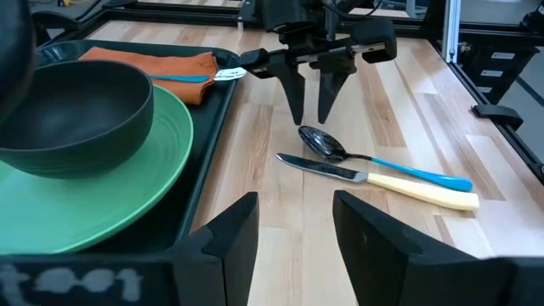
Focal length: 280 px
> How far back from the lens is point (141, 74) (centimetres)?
29
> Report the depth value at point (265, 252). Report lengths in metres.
0.25
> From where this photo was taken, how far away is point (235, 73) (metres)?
0.42
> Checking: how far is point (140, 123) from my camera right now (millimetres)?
253
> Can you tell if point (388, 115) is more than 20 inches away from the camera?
no
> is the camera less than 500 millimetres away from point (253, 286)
yes
